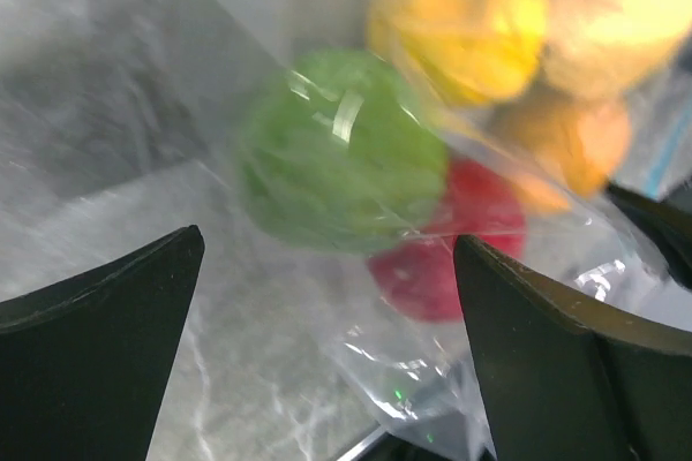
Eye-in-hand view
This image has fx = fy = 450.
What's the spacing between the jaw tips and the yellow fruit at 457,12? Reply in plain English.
The gap from the gripper tips to the yellow fruit at 457,12 is around 9.2 cm.
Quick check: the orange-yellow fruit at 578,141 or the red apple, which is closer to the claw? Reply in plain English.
Of the red apple and the orange-yellow fruit at 578,141, the fingertips are closer to the red apple.
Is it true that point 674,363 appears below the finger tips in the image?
Yes.
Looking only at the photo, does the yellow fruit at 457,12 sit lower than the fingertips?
No.
